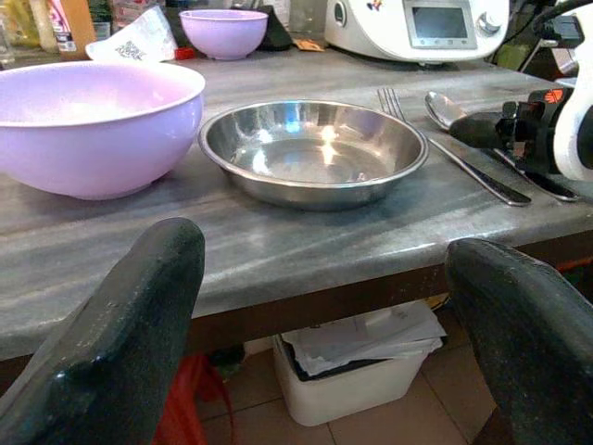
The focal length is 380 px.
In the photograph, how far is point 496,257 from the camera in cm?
8.1

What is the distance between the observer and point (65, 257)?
198 mm

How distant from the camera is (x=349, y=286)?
0.711 feet

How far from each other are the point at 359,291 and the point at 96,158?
0.164m

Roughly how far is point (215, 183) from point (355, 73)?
381 millimetres

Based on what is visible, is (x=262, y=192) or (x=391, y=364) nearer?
(x=262, y=192)

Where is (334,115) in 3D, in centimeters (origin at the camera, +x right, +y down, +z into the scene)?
(2.9, -9.1, 32.2)

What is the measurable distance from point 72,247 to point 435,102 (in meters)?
0.348

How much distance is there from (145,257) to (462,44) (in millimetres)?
661

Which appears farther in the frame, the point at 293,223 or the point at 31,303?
the point at 293,223

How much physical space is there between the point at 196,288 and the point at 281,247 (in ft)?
0.393

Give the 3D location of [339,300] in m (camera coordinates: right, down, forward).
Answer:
(0.023, 0.047, 0.222)

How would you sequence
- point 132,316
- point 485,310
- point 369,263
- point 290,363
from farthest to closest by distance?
point 290,363 → point 369,263 → point 485,310 → point 132,316

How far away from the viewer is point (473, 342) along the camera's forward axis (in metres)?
0.089

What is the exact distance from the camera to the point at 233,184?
263mm

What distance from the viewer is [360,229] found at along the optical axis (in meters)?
0.230

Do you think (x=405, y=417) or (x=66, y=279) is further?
(x=405, y=417)

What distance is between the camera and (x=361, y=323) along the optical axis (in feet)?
2.456

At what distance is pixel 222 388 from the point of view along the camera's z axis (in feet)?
2.586

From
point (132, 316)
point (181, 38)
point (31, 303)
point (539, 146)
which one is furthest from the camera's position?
point (181, 38)

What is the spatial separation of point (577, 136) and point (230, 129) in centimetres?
23.6

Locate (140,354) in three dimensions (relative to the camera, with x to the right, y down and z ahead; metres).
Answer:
(-0.027, 0.023, 0.063)

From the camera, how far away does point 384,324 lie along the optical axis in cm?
74.9
